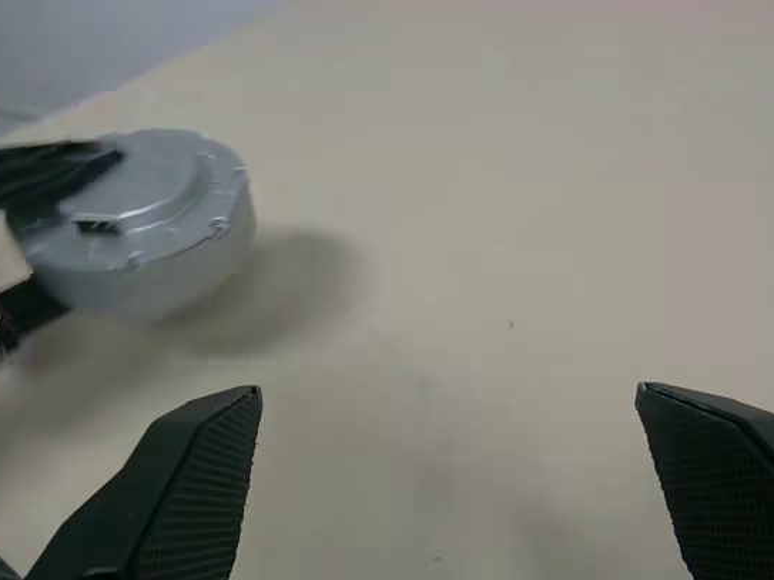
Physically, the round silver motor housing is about 8.0 centimeters in length.
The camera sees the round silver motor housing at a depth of 17.7 centimeters.
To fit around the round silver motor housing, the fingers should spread 5.3 centimeters.
